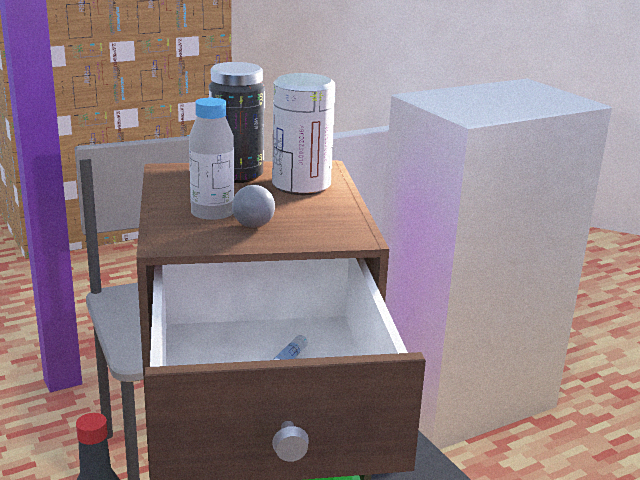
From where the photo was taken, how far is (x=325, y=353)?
0.857 metres

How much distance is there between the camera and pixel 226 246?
804mm

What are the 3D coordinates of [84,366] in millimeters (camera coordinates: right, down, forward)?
(-749, 402, 2685)

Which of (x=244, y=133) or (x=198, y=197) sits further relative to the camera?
(x=244, y=133)

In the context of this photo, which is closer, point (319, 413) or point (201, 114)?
point (319, 413)

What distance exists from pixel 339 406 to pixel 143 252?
248 millimetres

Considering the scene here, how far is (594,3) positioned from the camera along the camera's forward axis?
11.523ft

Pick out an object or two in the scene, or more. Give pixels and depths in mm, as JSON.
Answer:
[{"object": "jar", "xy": [242, 114], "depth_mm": 919}, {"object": "ball", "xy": [253, 206], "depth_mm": 819}]

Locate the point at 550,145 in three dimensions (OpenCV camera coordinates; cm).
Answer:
(57.9, -23.8, 212.3)

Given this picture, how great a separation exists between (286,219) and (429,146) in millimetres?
1296

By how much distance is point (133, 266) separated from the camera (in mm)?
3335

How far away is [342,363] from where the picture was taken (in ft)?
2.116

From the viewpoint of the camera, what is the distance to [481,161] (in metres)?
2.025

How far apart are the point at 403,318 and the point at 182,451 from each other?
5.697 ft

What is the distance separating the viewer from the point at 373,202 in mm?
3603

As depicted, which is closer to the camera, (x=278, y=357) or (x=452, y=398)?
(x=278, y=357)

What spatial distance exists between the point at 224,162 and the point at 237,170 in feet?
0.341

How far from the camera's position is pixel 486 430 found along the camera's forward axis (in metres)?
2.444
